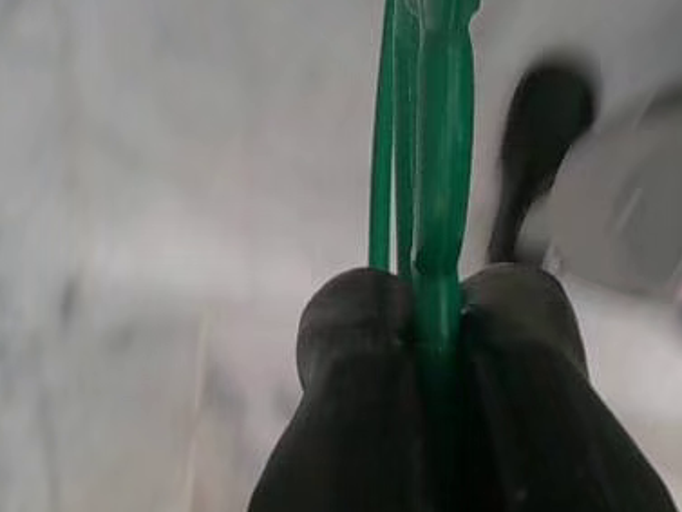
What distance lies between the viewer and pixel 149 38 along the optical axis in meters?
0.60

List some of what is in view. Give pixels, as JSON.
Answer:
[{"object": "green plastic hanger", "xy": [438, 60]}]

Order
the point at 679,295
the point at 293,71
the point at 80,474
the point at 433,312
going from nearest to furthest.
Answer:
the point at 433,312
the point at 679,295
the point at 293,71
the point at 80,474

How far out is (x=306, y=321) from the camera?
3.58 inches

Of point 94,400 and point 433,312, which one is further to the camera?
point 94,400

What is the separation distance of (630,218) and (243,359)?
0.43 metres

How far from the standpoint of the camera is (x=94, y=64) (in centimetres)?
61.0

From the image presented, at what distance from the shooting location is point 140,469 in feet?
2.24

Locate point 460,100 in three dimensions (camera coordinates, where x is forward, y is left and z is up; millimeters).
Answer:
(79, -13, 17)

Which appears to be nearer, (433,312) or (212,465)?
(433,312)

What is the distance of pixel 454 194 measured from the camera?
0.271 ft

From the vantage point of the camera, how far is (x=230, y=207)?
62.6 cm

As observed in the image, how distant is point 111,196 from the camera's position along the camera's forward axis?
0.63 m

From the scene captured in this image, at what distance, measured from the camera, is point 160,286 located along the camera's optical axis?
25.38 inches

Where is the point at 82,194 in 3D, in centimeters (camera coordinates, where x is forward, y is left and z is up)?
(63.3, 22.0, 5.2)

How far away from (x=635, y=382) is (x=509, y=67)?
292mm

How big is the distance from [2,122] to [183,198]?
16.3 cm

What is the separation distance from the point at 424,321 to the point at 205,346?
59.1 centimetres
